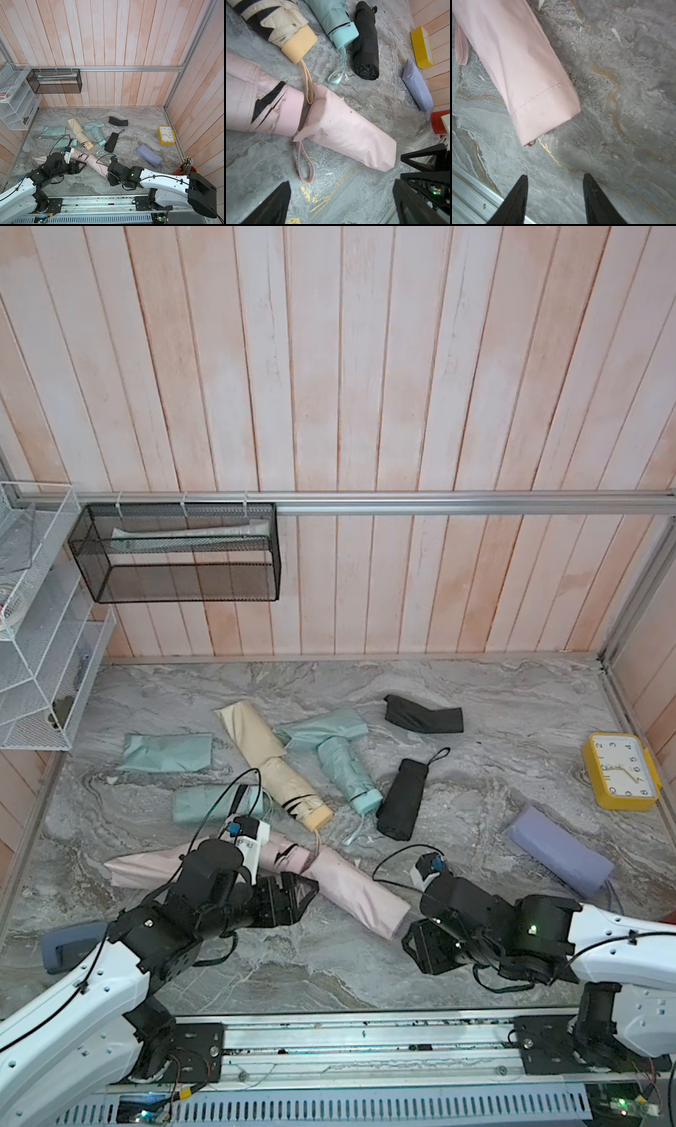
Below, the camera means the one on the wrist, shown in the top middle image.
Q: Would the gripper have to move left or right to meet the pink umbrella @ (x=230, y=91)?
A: Left
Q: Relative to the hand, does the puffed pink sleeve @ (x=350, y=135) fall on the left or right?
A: Right
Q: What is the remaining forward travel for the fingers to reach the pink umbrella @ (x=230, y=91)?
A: Approx. 3.3 cm
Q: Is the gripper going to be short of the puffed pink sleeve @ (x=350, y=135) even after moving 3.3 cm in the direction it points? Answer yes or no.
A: Yes
